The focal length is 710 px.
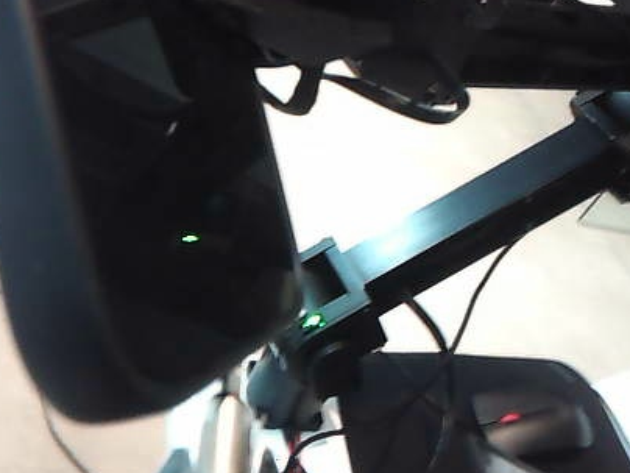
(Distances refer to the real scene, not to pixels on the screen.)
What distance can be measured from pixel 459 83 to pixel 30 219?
11.31 inches

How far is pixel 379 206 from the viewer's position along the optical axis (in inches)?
92.46

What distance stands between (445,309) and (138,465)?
943 mm

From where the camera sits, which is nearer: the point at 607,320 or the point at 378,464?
the point at 378,464

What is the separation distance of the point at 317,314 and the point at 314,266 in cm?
4.1

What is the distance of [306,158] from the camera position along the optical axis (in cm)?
239.5

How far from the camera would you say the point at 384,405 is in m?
0.61

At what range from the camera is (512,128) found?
3.30 metres

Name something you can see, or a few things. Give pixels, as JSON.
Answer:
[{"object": "phone", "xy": [120, 209]}]

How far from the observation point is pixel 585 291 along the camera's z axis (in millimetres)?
2518

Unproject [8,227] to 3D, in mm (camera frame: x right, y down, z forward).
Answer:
(-31, -1, 72)

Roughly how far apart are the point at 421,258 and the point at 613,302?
227.7 cm

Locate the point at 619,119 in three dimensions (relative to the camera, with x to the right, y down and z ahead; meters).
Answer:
(0.215, -0.083, 0.505)

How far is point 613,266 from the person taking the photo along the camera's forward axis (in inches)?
107.75

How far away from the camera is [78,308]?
0.238 ft

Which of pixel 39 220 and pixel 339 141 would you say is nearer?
pixel 39 220

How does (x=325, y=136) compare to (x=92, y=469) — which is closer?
(x=92, y=469)

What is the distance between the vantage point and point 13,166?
71mm
